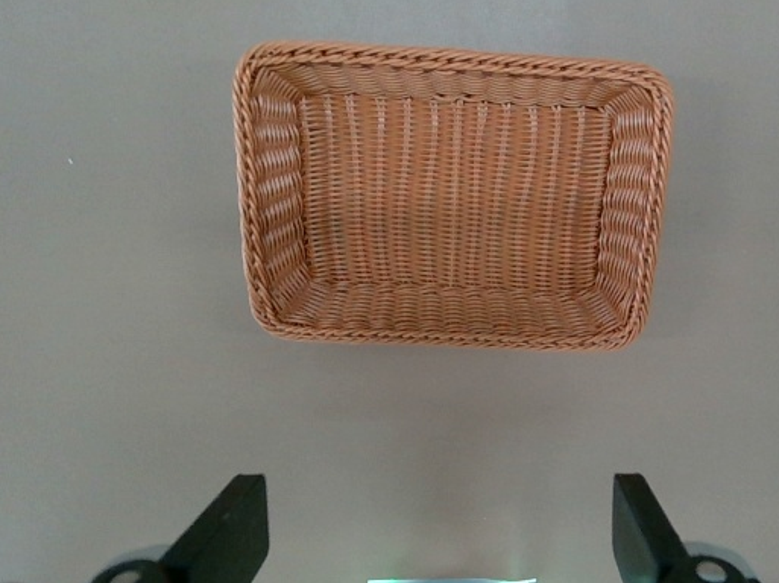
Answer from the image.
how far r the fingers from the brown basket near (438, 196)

39.1 centimeters away.

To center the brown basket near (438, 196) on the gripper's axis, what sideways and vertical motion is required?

Move 2.7 centimeters left and 9.1 centimeters up.

